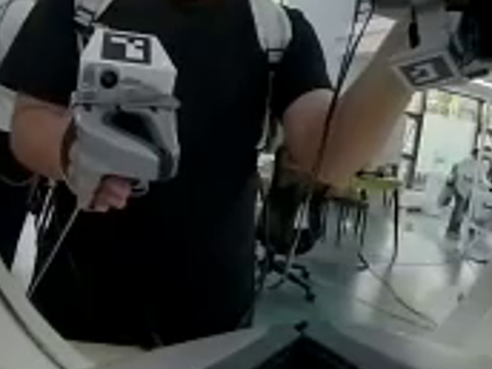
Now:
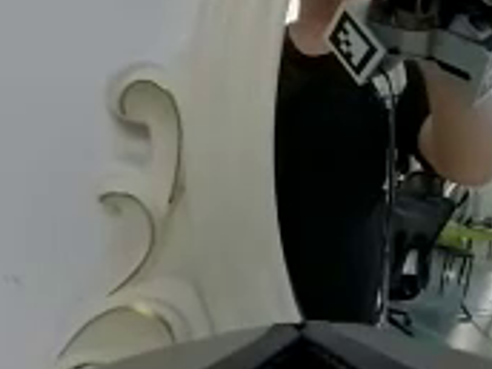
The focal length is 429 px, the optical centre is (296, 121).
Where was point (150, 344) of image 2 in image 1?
out of view
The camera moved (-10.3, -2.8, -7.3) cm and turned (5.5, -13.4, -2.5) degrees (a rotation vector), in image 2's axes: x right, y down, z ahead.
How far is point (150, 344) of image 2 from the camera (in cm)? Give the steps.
In image 1: out of view, so can't triangulate
Estimated depth ~ 22.2 cm
